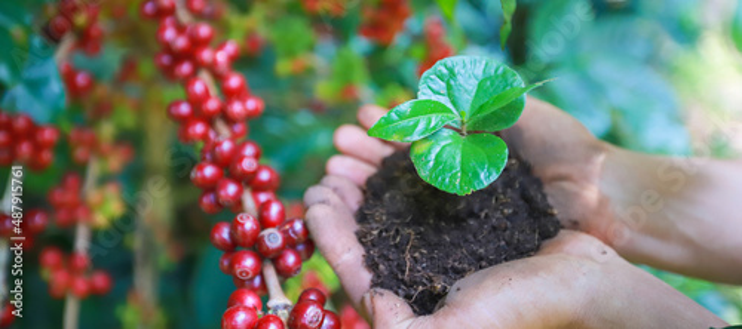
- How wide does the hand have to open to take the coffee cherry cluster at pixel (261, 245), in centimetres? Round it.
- About 5 centimetres
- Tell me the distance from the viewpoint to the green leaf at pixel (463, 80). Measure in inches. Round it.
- About 15 inches
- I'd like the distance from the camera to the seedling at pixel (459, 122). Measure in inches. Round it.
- About 15 inches
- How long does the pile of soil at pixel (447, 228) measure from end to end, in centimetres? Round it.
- About 10 centimetres
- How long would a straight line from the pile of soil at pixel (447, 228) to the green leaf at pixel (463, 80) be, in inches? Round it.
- About 3 inches
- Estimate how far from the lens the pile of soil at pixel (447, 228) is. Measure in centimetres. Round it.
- About 40 centimetres
